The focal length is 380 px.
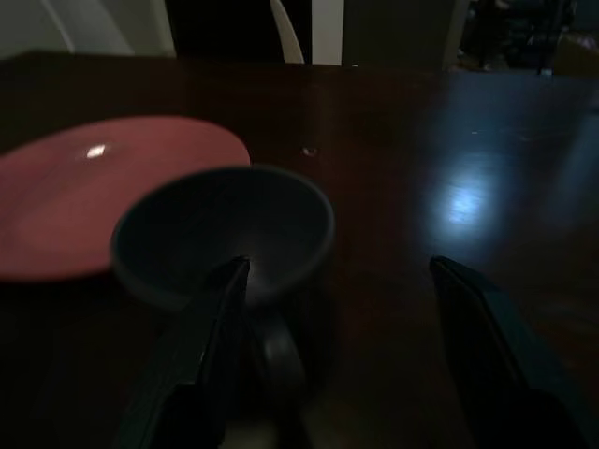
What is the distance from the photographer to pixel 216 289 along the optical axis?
3.45 inches

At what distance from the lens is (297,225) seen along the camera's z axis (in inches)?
7.66

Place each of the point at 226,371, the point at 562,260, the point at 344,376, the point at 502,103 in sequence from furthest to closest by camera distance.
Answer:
the point at 502,103 → the point at 562,260 → the point at 344,376 → the point at 226,371

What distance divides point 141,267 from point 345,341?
3.97 inches

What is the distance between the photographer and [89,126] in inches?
14.67

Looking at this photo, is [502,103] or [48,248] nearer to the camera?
[48,248]

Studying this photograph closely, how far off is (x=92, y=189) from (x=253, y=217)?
18.0 cm

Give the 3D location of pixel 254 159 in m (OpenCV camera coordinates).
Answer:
(-0.042, -0.054, 0.348)

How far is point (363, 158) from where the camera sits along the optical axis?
34.6 centimetres

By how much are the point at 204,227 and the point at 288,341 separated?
105 mm

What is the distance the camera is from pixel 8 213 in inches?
10.92

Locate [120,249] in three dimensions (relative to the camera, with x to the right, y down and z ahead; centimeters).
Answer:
(-7.6, 1.3, 15.9)

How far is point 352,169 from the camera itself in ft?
1.082

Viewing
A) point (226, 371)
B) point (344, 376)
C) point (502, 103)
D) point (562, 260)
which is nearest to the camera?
point (226, 371)

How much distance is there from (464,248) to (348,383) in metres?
0.123

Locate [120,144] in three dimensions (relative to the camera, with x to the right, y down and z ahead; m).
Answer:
(-0.176, -0.072, 0.371)

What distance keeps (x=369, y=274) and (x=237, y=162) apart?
152 millimetres

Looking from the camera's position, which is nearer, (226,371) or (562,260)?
(226,371)

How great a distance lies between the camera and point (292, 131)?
396 mm

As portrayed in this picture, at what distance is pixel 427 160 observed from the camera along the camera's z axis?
13.44 inches

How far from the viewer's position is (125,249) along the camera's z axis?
6.49 inches

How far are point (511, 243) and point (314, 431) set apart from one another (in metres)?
0.173

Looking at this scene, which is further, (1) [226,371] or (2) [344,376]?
(2) [344,376]
